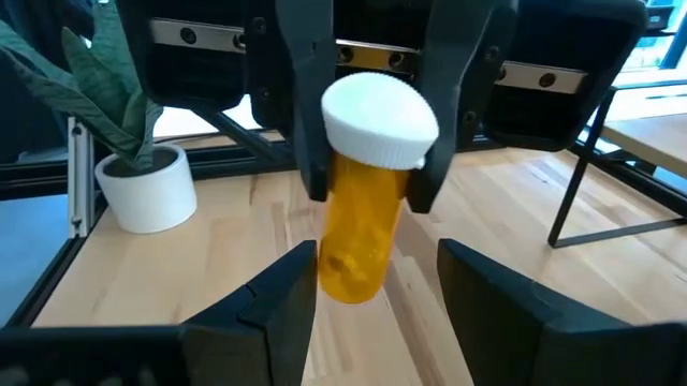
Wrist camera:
the white pot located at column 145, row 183 offset from gripper (L/R): 240 mm left.
offset from gripper axis to the white cap: 3 mm left, 43 mm up.
fingertip advance needed to reach the white pot: 268 mm.
